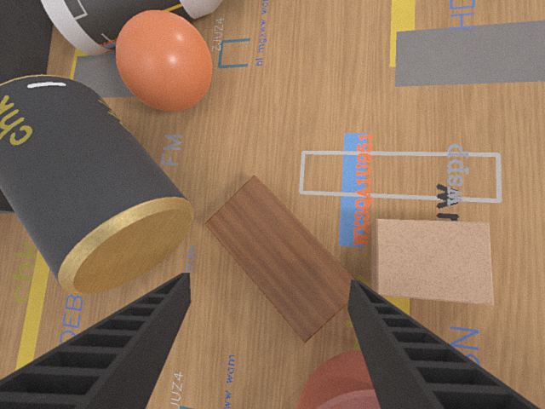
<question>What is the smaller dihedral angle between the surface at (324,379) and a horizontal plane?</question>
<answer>Around 88 degrees</answer>
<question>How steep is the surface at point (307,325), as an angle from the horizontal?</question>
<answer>Around 0 degrees</answer>
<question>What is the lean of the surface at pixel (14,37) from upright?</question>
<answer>Around 0 degrees</answer>
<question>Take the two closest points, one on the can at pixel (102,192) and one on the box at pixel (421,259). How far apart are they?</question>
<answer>Around 10cm</answer>
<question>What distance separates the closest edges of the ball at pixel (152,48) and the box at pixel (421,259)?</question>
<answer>Around 13cm</answer>
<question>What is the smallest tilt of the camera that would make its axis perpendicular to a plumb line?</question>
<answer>Around 75 degrees</answer>
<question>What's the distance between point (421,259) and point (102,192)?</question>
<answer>Around 16cm</answer>
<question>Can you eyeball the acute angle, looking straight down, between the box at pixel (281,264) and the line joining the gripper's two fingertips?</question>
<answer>Around 45 degrees</answer>
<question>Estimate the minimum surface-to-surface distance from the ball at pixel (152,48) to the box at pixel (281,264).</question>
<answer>Around 6cm</answer>
